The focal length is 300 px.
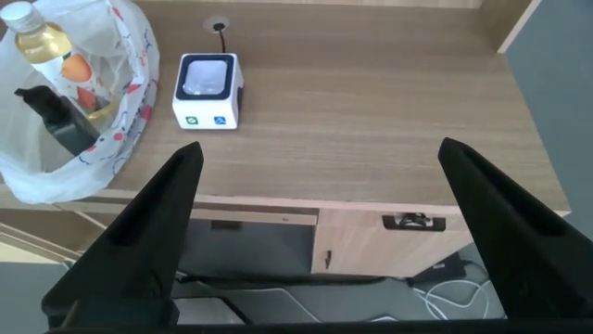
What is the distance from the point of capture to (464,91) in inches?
21.46

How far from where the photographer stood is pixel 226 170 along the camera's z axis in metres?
0.45

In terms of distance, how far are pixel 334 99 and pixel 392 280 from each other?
2.545 ft

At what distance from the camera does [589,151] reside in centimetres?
132.0

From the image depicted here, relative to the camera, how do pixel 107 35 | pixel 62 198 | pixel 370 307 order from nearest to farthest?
1. pixel 62 198
2. pixel 107 35
3. pixel 370 307

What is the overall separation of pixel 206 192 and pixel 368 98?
0.32m

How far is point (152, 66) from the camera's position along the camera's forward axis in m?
0.54

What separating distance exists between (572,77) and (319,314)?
5.836ft

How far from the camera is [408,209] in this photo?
1.472ft

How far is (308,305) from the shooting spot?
39.66 inches

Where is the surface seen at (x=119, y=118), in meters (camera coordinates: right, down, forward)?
(-0.268, -0.072, 0.461)

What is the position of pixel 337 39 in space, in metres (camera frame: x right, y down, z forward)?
(0.087, -0.255, 0.609)

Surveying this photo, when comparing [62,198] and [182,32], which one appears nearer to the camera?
[62,198]

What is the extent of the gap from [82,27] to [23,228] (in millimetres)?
639

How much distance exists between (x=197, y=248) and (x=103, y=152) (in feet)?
2.31

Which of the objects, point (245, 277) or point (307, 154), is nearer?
point (307, 154)

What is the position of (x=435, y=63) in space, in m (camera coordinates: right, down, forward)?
(0.274, -0.198, 0.582)

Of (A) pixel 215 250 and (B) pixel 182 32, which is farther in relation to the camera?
(A) pixel 215 250

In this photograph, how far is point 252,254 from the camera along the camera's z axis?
41.66 inches

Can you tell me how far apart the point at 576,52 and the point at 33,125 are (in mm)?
2391

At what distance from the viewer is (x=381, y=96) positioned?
0.54 m

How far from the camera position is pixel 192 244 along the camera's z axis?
42.58 inches

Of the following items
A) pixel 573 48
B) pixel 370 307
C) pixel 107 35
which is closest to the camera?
pixel 107 35
